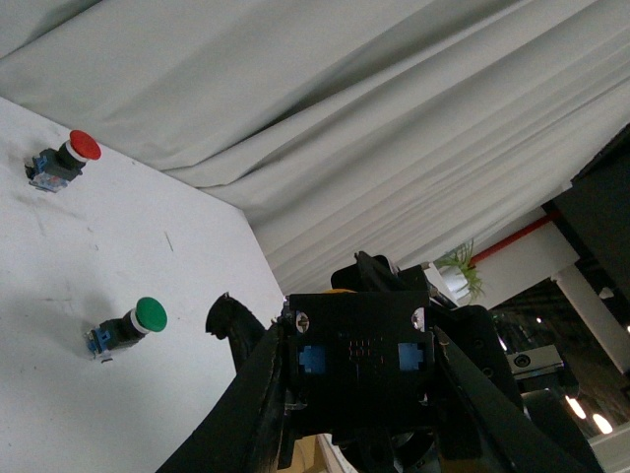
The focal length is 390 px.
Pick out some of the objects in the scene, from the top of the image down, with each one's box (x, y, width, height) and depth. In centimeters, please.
1. white curtain: [0, 0, 630, 294]; 90.9 cm
2. red push button: [70, 130, 31, 31]; 43.6 cm
3. green push button: [136, 297, 31, 35]; 38.6 cm

